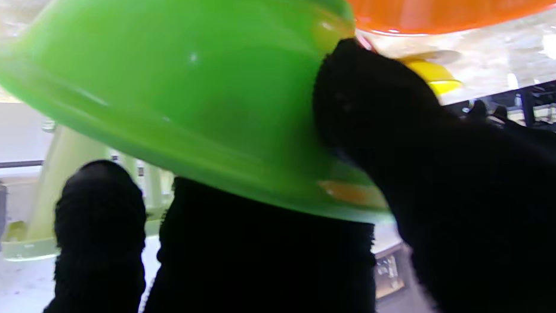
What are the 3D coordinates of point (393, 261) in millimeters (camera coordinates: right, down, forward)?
(341, 314, 1014)

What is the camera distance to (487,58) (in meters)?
0.600

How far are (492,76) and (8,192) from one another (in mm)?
974

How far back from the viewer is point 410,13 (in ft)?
0.772

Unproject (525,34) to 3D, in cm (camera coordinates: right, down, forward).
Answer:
(34.9, -17.3, 48.9)

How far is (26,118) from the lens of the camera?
1.652ft

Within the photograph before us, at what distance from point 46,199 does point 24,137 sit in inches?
14.56

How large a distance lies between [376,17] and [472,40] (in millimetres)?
340

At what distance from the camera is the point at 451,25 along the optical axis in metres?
0.242

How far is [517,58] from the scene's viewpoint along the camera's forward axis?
63.0 centimetres

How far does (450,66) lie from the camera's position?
618 mm

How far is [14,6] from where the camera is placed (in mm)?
237

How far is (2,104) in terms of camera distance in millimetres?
482

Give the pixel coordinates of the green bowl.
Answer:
(178,74)
